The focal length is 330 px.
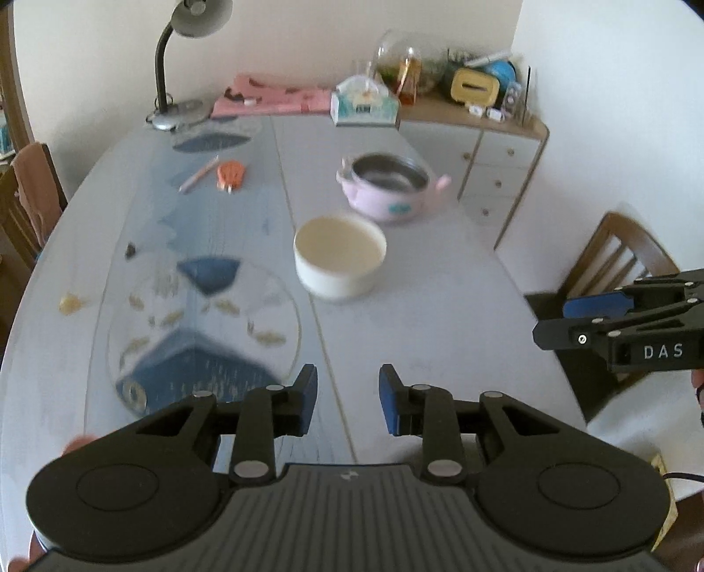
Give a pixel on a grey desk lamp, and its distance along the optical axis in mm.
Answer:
[160, 70], 623 mm

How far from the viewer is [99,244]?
1.395 ft

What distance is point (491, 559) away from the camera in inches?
1.36

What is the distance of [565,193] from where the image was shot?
0.934 meters

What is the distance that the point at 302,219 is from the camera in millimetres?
502

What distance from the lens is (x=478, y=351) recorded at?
1.246 ft

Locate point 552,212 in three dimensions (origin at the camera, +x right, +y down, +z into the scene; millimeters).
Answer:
(748, -299, 1014)

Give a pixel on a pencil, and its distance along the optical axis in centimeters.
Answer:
(199, 175), 55.4 centimeters

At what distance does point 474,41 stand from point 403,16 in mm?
313

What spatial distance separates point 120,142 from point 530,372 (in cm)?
103.5

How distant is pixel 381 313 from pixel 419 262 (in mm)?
113

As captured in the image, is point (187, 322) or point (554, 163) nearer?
point (187, 322)

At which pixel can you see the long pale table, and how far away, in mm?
[440, 317], 408 mm

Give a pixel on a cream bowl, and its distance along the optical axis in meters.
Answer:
[340, 260], 0.439 meters

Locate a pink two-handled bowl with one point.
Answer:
(387,187)

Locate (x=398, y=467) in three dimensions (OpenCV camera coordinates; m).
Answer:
(0.010, 0.036, 0.061)

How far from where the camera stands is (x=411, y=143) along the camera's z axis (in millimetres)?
869

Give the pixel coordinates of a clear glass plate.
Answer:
(203, 335)

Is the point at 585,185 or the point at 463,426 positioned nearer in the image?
the point at 463,426

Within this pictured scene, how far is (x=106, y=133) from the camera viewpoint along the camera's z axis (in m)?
0.828

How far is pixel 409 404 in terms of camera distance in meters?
0.100

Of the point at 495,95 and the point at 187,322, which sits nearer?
the point at 187,322

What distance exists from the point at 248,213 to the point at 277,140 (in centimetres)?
28.7
